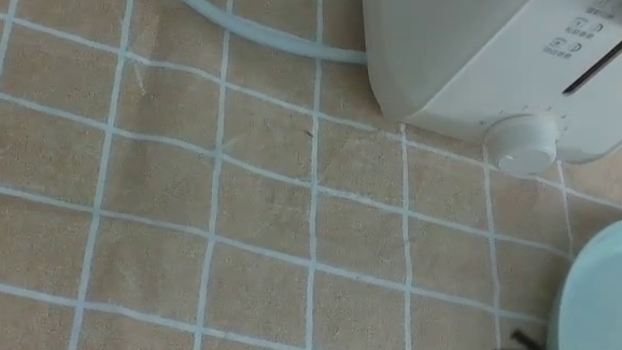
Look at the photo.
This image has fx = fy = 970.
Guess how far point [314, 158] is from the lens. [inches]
17.5 inches
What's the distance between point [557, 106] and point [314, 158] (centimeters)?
10.9 centimeters
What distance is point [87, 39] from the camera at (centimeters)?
40.8 centimeters
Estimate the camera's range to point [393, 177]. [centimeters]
45.7 centimeters
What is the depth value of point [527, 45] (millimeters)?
385 millimeters
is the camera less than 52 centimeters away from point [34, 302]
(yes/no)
yes
